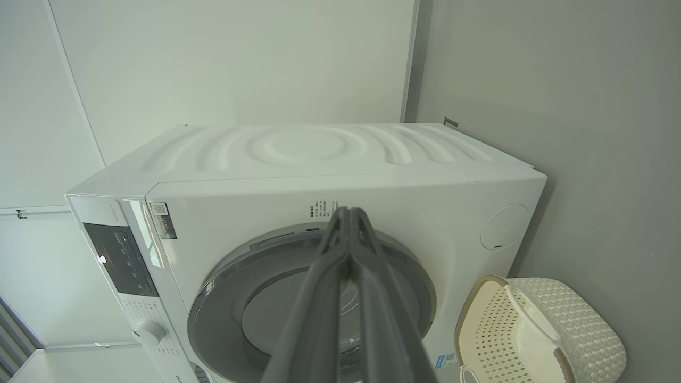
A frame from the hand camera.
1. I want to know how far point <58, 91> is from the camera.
around 733mm
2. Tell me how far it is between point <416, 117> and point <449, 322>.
around 711mm
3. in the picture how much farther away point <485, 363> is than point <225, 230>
around 150mm
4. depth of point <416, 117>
around 1001mm
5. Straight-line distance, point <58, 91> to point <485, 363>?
around 1326mm
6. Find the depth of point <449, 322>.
around 587mm
